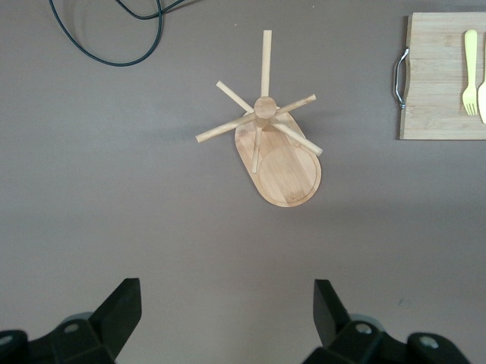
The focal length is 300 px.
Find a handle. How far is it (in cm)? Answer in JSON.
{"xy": [471, 34], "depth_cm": 55.2}
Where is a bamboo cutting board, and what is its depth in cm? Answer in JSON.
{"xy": [434, 114], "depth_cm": 58.0}
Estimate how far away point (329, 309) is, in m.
0.12
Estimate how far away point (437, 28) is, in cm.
55.7
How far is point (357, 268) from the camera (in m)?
0.64
